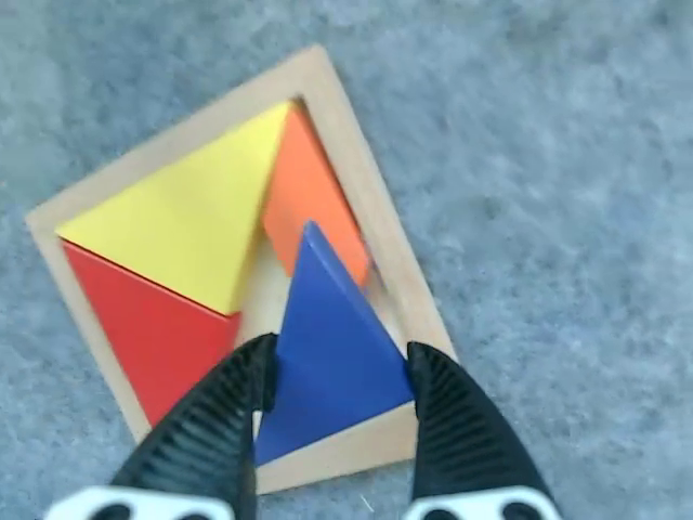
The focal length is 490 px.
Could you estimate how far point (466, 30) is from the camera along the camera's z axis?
129mm

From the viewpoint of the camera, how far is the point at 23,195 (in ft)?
0.59

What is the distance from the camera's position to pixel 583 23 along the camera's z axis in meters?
0.12

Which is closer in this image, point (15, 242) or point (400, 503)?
point (400, 503)

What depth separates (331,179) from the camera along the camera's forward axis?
0.457 feet

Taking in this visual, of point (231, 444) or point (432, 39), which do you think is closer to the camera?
point (231, 444)

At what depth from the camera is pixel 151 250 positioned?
0.16m

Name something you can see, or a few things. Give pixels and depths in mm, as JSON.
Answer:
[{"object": "red triangle", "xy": [153, 330], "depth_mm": 163}, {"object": "blue triangle", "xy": [326, 337], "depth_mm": 115}, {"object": "tray", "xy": [376, 190], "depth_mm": 136}, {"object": "yellow triangle", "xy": [185, 232], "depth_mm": 153}]

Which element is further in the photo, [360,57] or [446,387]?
[360,57]

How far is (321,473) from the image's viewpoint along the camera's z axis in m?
0.16

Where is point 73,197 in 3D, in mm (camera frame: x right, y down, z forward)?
(-95, -21, 163)

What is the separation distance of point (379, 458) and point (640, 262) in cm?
9.5

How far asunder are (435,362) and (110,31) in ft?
0.47

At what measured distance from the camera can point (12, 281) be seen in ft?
0.62

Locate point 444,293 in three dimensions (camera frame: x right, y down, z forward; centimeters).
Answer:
(2.5, 1.0, 14.5)

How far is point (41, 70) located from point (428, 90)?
132 mm

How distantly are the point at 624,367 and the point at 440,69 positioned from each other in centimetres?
9.6

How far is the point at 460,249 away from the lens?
141 millimetres
